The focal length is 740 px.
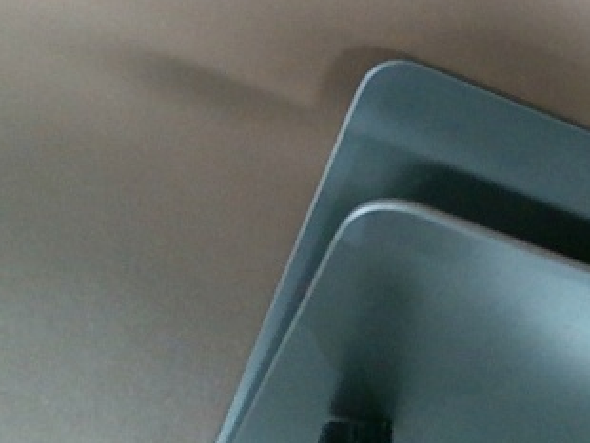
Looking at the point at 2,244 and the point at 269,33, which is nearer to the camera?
the point at 269,33

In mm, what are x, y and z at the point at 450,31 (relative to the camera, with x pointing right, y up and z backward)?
(36, 44, -164)

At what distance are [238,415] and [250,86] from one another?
0.095 meters

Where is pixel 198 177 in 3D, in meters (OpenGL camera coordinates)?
(-0.023, 0.011, -0.188)

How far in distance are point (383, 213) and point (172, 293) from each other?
0.075m

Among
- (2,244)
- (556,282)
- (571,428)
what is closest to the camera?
(556,282)

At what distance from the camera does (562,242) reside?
18.2cm

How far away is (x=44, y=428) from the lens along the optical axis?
23.1 cm

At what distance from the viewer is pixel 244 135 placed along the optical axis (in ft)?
0.594

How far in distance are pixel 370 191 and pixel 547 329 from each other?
0.053 m

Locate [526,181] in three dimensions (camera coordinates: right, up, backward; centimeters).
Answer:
(5.7, 1.0, -17.5)

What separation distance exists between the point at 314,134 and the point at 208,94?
2.7 centimetres

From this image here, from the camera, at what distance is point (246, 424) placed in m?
0.197

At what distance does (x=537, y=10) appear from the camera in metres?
0.160

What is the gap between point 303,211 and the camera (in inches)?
7.47

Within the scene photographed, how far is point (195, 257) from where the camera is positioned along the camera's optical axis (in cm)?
19.9

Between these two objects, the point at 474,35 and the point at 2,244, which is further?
the point at 2,244

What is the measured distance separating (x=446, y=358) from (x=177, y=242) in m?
0.075

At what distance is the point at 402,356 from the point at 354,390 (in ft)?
0.055

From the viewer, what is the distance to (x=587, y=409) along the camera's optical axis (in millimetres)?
173

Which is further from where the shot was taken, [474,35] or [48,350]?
[48,350]

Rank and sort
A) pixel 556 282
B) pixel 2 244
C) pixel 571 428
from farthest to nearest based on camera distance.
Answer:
pixel 2 244 → pixel 571 428 → pixel 556 282

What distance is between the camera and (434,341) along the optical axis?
0.554 ft
